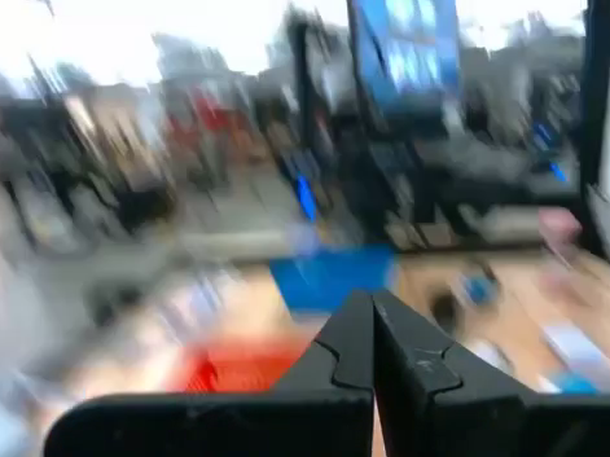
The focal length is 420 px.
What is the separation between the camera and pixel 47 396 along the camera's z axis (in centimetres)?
44.3

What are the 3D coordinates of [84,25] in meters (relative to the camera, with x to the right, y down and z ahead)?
(-1.819, -1.688, 3.604)

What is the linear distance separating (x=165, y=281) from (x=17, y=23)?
3913 mm

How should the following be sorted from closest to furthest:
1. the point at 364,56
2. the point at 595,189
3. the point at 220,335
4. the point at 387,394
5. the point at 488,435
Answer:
the point at 488,435 → the point at 387,394 → the point at 220,335 → the point at 595,189 → the point at 364,56

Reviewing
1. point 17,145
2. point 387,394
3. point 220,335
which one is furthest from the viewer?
point 17,145

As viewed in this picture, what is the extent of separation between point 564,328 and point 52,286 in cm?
344.1

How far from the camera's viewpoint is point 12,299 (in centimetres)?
296.5

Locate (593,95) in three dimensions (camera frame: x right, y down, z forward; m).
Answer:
(0.459, -0.212, 0.631)

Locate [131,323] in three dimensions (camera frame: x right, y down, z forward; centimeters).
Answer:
(-23.5, 12.9, 58.7)

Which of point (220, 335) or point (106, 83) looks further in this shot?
point (106, 83)

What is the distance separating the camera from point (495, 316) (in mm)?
503

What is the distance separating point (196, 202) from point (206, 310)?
3516mm

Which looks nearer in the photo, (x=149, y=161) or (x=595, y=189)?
(x=595, y=189)

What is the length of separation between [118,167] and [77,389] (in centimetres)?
377.9

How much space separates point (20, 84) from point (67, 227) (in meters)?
1.232

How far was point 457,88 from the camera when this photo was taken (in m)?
1.100

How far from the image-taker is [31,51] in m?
3.596

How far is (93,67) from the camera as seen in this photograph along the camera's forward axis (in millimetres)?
3687

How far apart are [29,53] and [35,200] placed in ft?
3.975

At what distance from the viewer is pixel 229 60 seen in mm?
3673

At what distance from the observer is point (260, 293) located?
25.55 inches

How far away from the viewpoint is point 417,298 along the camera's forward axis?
1.884 feet

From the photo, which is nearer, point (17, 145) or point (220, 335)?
point (220, 335)
